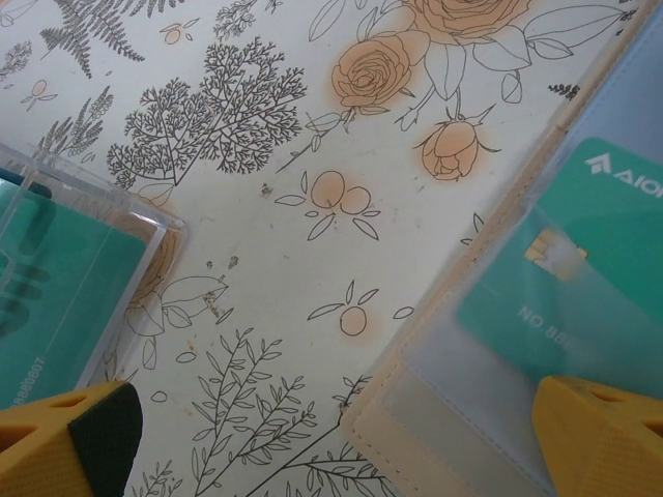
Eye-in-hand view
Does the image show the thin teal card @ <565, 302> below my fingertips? no
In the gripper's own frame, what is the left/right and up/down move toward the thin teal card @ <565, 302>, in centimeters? right: 5.2 centimeters, up: 2.1 centimeters
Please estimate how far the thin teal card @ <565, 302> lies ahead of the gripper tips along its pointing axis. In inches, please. 0.3 inches
